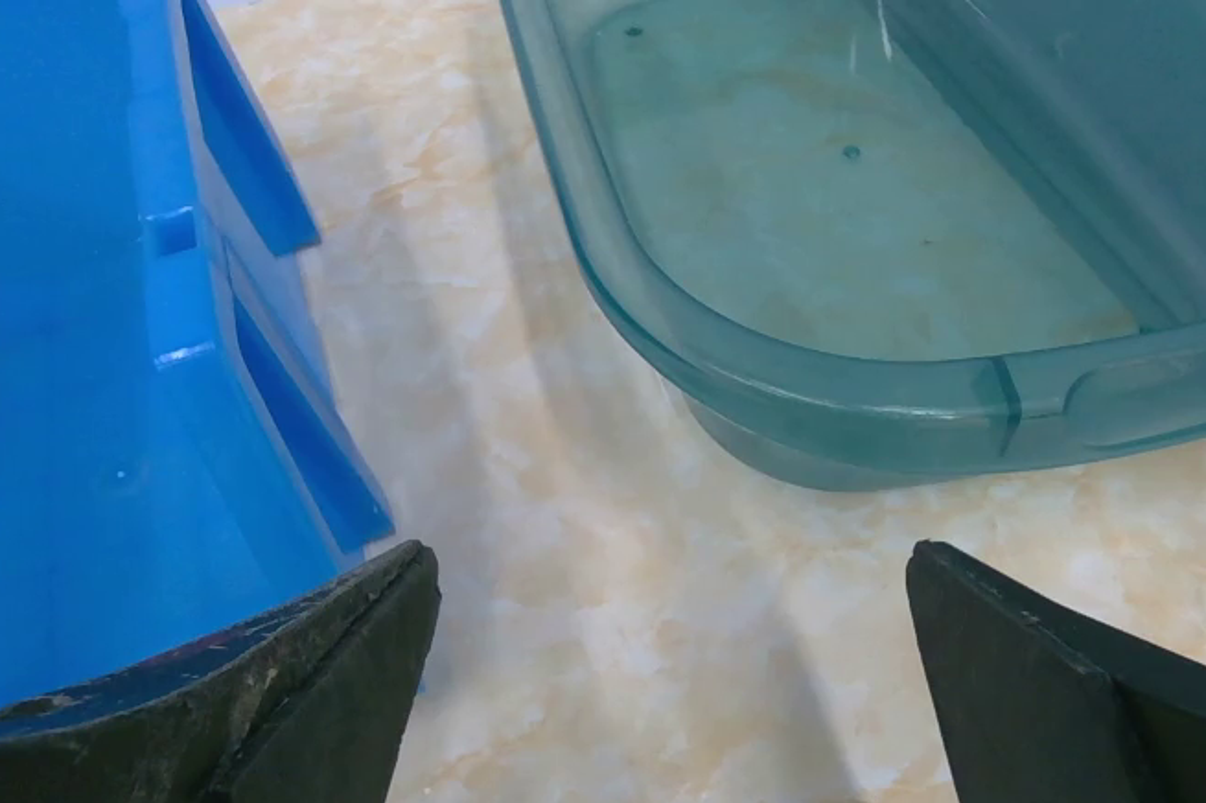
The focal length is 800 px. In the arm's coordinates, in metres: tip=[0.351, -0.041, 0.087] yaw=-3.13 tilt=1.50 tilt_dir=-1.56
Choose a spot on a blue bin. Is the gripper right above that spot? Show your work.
Blue bin: at (148, 488)
Going straight down, the gripper lands at: (690, 692)
Gap right in the picture ≈ -0.167 m
Gap up in the picture ≈ 0.062 m
Picture right, in the arm's axes = (cos(yaw), sin(yaw)) = (cos(-3.13), sin(-3.13)) = (-1.000, -0.012)
Picture up, in the arm's axes = (-sin(yaw), cos(yaw)) = (0.012, -1.000)
Move = gap right × picture right + gap up × picture up = -0.167 × (-1.000, -0.012) + 0.062 × (0.012, -1.000) = (0.168, -0.060) m
New position = tip + move = (0.351, -0.041) + (0.168, -0.060) = (0.519, -0.101) m
Length of the move = √(0.168² + (-0.060)²) = 0.178 m
Lined up (within 0.02 m)? 0.178 ≥ 0.02, so no
